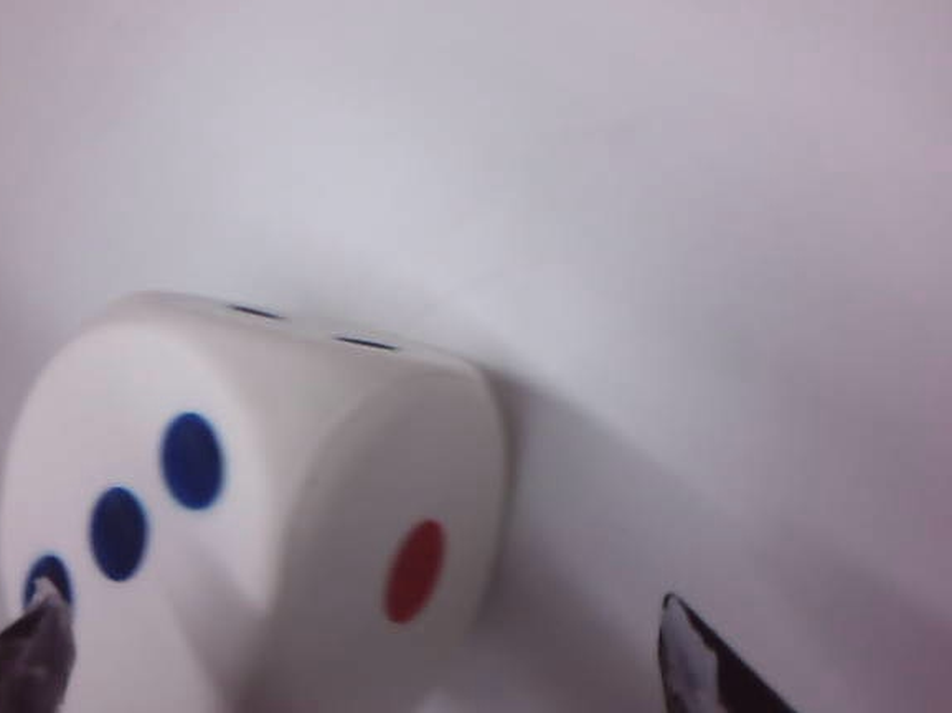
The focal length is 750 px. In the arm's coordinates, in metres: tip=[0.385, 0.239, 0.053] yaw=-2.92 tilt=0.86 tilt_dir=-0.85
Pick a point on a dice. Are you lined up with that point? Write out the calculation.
Dice: at (261, 499)
Spot straight below the gripper: (599, 538)
Gap right in the picture ≈ -0.027 m
Gap up in the picture ≈ 0.012 m
Picture right, in the arm's axes = (cos(yaw), sin(yaw)) = (cos(-2.92), sin(-2.92)) = (-0.976, -0.220)
Picture up, in the arm's axes = (-sin(yaw), cos(yaw)) = (0.220, -0.976)
Move = gap right · picture right + gap up · picture up = -0.027 · (-0.976, -0.220) + 0.012 · (0.220, -0.976) = (0.029, -0.006) m
Target = tip + move = (0.385, 0.239) + (0.029, -0.006) = (0.414, 0.233) m
Distance to move = √(0.029² + (-0.006)²) = 0.030 m
Lined up (within 0.02 m)? 0.030 ≥ 0.02, so no
